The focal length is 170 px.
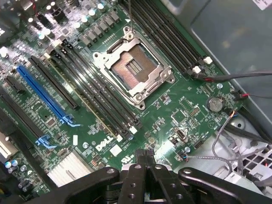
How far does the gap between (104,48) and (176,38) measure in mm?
102

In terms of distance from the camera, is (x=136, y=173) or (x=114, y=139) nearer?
(x=136, y=173)

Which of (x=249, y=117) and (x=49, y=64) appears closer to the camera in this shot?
(x=49, y=64)

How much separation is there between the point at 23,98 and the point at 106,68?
0.121 metres

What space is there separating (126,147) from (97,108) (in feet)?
0.221

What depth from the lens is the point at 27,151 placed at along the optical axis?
214 mm

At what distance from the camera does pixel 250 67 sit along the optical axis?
19.6 cm

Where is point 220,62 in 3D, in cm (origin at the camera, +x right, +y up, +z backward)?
(11.9, 5.9, -23.3)

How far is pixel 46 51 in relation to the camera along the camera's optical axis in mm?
219

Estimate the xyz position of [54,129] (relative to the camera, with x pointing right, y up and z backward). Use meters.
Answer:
(-0.111, -0.034, -0.228)

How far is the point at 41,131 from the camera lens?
0.741 feet

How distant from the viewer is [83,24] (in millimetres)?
232

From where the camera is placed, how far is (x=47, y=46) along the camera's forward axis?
0.230m

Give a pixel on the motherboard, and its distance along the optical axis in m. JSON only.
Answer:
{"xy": [187, 100], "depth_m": 0.237}

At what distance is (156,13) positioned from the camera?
235 millimetres

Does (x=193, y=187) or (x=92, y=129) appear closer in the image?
(x=193, y=187)

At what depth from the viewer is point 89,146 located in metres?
0.230

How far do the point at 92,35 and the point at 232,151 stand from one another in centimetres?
26.6
